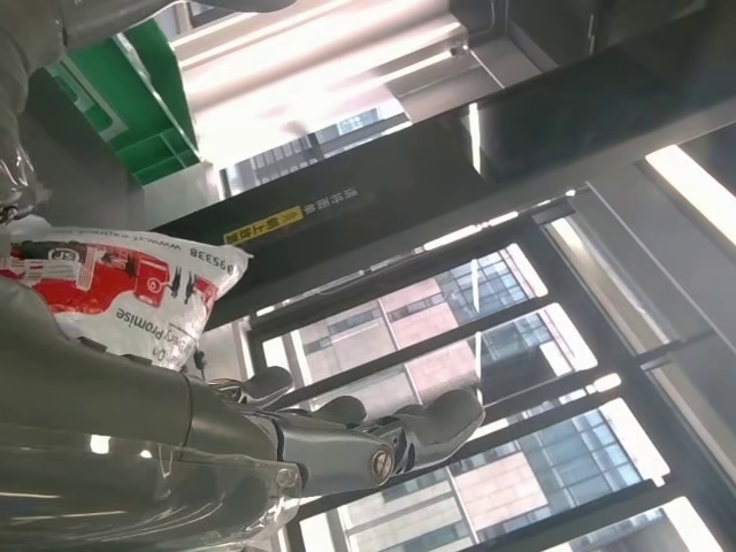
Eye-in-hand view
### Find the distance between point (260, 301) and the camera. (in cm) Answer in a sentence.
In this image, the depth of point (260, 301) is roughly 51.5 cm.

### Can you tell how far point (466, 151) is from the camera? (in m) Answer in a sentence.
From where the picture was taken, point (466, 151) is about 0.561 m away.

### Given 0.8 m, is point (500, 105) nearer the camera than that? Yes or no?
Yes.

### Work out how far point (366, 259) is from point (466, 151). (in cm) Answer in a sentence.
Measured point to point, point (366, 259) and point (466, 151) are 16.9 cm apart.

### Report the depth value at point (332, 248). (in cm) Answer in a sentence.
Point (332, 248) lies at roughly 52.1 cm from the camera.

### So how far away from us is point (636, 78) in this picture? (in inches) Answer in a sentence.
From the viewpoint of this photo, point (636, 78) is 22.0 in away.

